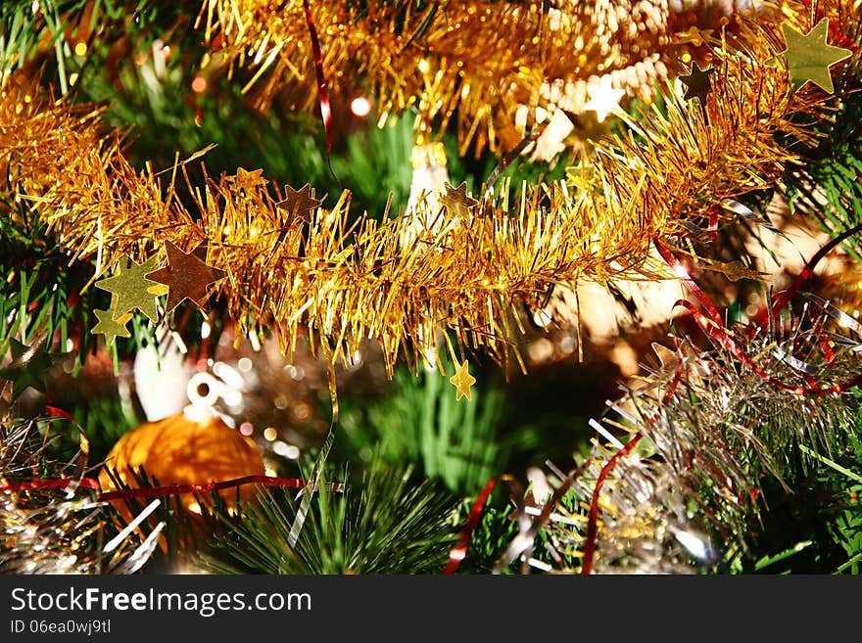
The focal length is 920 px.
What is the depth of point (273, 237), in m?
0.271
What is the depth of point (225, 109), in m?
0.332
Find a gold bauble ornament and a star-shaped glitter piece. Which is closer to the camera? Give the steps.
Gold bauble ornament: pixel (185, 457), depth ≈ 31.4 cm
Star-shaped glitter piece: pixel (185, 277), depth ≈ 26.4 cm
Compare the depths: 26.4 < 31.4
Closer to the camera: star-shaped glitter piece
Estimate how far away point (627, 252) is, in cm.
27.0
